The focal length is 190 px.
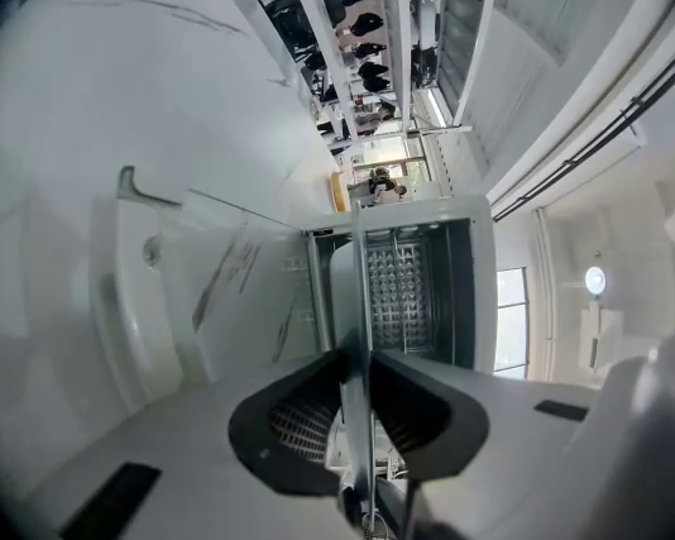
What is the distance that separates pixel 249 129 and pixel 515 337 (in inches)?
238.85

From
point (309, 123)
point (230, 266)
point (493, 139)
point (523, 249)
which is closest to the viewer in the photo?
point (230, 266)

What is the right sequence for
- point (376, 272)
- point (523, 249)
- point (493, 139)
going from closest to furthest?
point (376, 272) → point (493, 139) → point (523, 249)

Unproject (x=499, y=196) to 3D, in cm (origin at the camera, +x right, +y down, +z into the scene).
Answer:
(240.7, -107.5, 216.1)

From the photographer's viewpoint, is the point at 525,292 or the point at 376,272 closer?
the point at 376,272

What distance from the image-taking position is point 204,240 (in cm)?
13.2

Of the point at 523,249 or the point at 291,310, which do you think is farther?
the point at 523,249

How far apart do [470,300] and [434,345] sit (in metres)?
0.29

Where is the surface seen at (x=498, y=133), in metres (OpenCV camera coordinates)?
(2.256, -1.920, 1.783)

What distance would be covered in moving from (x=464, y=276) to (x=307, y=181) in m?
0.32

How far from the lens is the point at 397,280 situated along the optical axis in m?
0.48

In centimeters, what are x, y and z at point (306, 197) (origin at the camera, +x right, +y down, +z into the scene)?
(-5.8, -13.2, 33.5)

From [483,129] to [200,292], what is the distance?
12.549 ft

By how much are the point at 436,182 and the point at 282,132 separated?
5.19 metres

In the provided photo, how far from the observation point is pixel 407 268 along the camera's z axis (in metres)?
0.47

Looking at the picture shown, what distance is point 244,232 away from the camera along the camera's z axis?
0.586ft

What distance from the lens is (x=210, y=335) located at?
130mm

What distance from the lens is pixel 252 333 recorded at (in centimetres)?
17.5

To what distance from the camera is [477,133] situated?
2303mm

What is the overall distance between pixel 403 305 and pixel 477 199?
341 mm

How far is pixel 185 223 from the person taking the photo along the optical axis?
116 mm

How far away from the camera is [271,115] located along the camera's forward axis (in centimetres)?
22.0

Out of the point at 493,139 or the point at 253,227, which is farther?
the point at 493,139
